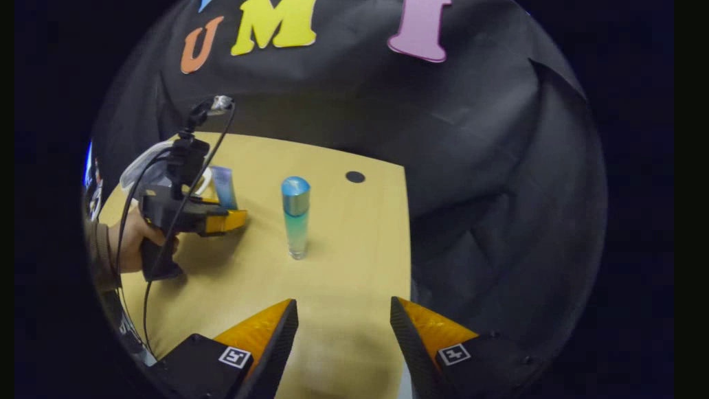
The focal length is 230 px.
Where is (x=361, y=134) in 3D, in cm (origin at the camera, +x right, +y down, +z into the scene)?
(2.6, -25.7, 71.6)

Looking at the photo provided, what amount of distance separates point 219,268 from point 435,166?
2.542ft

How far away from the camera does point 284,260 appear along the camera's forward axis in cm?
37.5

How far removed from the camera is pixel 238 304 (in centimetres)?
27.8

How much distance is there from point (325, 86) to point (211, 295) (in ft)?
2.276

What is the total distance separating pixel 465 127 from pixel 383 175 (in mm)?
363

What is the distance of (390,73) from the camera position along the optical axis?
1.776 ft

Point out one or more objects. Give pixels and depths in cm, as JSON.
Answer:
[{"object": "tube", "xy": [222, 185], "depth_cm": 30.8}]

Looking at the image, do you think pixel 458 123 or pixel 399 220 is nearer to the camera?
pixel 399 220

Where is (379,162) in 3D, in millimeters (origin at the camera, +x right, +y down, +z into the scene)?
(92, -155, 777)

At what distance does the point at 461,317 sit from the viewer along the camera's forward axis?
0.885 m

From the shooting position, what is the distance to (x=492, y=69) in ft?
1.560

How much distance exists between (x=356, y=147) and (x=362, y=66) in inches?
13.09

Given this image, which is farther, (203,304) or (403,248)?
(403,248)

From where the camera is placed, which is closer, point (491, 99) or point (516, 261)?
point (491, 99)

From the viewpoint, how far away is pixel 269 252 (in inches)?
15.05

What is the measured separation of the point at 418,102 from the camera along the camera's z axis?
23.92 inches

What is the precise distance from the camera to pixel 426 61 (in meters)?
0.494
